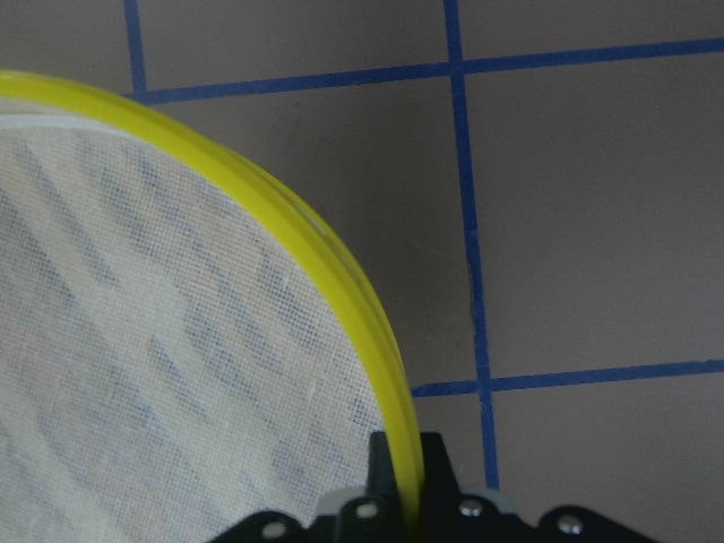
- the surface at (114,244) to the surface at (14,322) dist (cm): 5.4
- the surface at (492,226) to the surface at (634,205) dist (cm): 10.6
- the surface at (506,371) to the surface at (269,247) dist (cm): 25.4
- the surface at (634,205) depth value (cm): 38.9
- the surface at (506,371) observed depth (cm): 39.8
